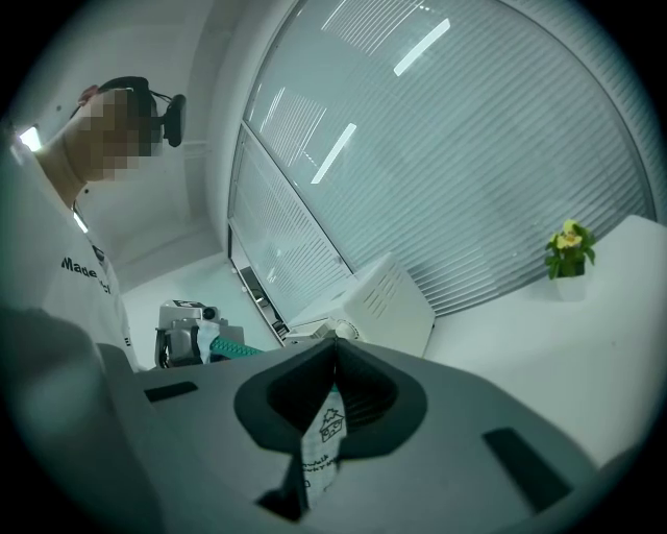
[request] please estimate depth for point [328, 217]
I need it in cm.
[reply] ~64.6cm
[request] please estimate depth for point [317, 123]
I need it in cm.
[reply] ~51.0cm
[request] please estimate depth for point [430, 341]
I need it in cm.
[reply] ~37.0cm
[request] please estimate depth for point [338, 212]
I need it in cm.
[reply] ~60.6cm
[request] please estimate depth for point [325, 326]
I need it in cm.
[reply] ~33.7cm
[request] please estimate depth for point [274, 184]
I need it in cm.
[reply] ~81.5cm
